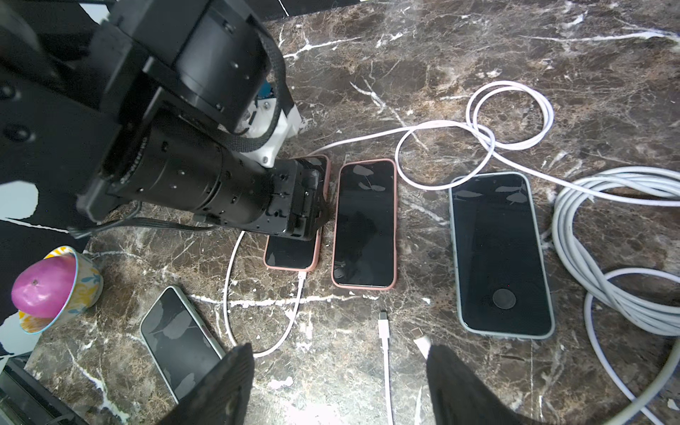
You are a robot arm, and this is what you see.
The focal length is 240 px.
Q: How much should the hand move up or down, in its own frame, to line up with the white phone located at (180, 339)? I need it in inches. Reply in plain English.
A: The gripper's vertical error to the white phone located at (180, 339), expressed in its own frame, is 7.2 in down.
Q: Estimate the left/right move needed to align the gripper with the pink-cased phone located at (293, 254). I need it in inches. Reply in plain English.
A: To line the gripper up with the pink-cased phone located at (293, 254), it needs to move 2.2 in to the left.
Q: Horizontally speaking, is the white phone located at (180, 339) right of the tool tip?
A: No.
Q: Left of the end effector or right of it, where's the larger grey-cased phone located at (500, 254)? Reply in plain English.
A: In the photo, the larger grey-cased phone located at (500, 254) is found to the right of the gripper.
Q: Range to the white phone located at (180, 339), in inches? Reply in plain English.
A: The photo places the white phone located at (180, 339) at a depth of 12.3 in.
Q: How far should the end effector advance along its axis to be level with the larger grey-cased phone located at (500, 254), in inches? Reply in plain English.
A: Looking down the gripper's axis, the fingertips are behind the larger grey-cased phone located at (500, 254) by 5.2 in.
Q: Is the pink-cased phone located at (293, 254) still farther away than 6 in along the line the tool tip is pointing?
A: Yes.
